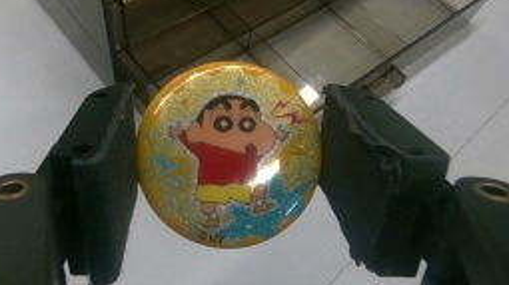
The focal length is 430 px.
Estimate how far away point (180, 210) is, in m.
0.10
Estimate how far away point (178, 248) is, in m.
0.20
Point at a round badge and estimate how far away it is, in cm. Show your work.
Position in the image: (226, 134)
Edge pixels: (229, 62), (229, 246)
Span in the image = 246 - 62 = 184 px
Physical span ~ 4.5 cm
Depth = focal length * physical span / span in the image = 430 * 4.5 / 184 = 10.5 cm
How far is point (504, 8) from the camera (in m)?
0.30
